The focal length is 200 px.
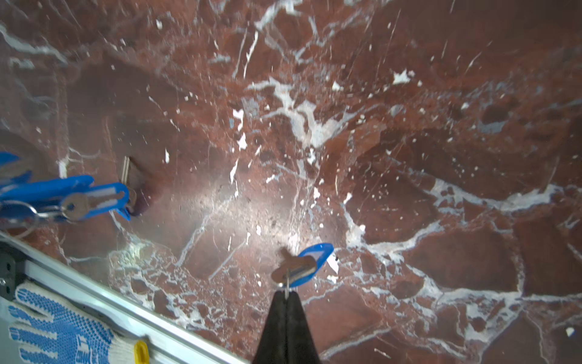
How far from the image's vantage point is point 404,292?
191 millimetres

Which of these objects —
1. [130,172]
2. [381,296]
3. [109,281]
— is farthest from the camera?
[109,281]

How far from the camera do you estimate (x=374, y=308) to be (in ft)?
0.652

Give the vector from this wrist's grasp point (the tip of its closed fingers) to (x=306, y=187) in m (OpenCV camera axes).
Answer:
(0.020, -0.047, 0.095)

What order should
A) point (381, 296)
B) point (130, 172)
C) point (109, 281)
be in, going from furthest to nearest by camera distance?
point (109, 281) → point (130, 172) → point (381, 296)

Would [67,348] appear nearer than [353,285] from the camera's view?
No

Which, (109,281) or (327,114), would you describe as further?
(109,281)

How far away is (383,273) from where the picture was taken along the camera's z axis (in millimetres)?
191

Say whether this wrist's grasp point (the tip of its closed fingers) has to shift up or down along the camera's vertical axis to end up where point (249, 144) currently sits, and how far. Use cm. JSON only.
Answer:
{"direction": "up", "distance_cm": 8.4}

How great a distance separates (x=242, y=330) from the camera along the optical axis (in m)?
0.230

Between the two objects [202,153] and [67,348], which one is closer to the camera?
[202,153]

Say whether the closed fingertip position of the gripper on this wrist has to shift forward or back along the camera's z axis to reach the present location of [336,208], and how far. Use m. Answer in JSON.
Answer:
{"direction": "forward", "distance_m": 0.094}

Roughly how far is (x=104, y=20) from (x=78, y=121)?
4.02 inches

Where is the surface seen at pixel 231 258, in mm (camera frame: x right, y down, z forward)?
(-57, 74, 218)

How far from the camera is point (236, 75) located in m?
0.185

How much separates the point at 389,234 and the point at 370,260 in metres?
0.029

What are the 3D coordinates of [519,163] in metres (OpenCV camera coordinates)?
(0.182, -0.015, 0.158)

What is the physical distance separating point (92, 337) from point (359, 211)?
35.3 cm

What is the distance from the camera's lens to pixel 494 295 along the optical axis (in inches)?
6.98

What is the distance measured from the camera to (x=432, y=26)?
0.503ft

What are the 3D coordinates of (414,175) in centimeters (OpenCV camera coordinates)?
(11.0, -0.6, 17.3)

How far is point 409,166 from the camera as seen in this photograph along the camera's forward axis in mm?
172

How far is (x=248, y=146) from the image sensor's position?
0.636 feet

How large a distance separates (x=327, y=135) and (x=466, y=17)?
0.408 ft

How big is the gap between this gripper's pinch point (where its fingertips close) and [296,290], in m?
0.126

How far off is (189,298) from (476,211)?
29.4 cm

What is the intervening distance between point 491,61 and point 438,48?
0.123 ft
